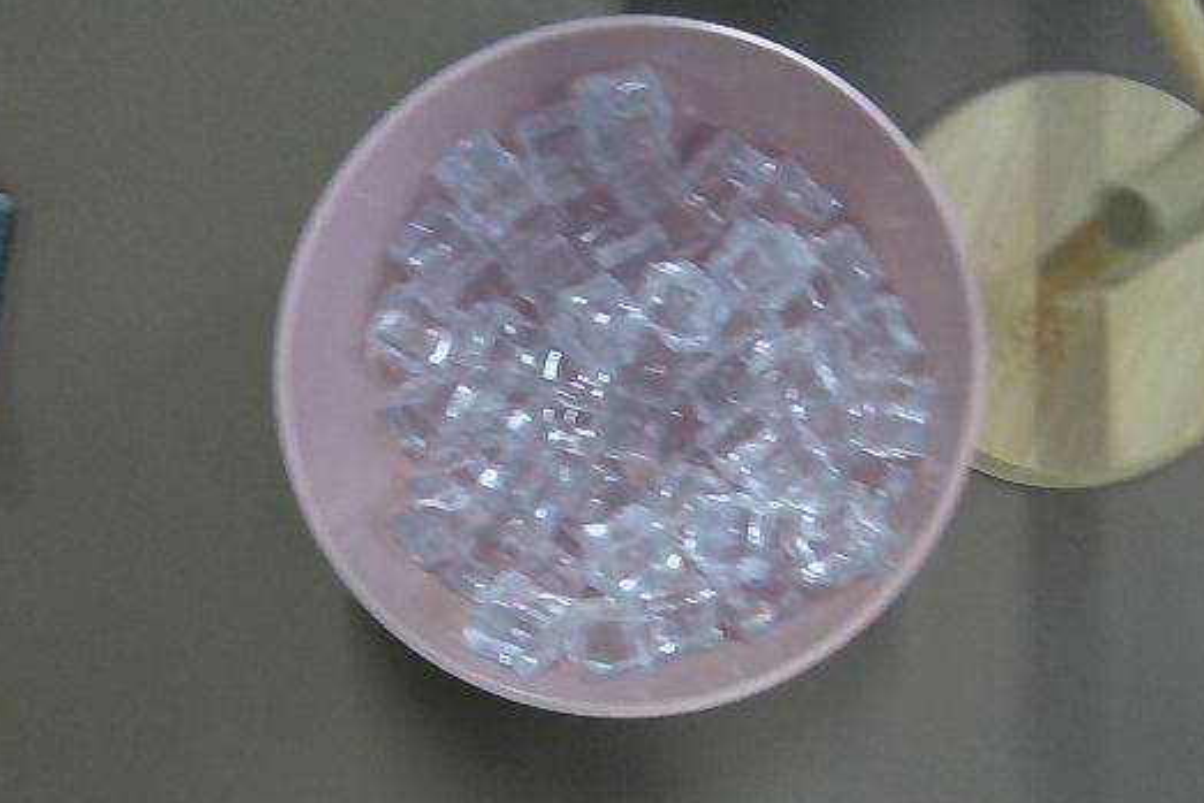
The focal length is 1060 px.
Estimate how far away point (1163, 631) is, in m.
0.39
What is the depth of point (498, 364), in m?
0.35
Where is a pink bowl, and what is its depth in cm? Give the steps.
Pixel: (733, 81)
Endpoints: (275, 366), (981, 366)
Span in pixels = 981 − 275 = 706 px
True span ≈ 20.0 cm
Depth = focal length × true span / span in pixels = 1060 × 20.0 / 706 = 30.0 cm
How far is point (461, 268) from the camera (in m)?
0.35
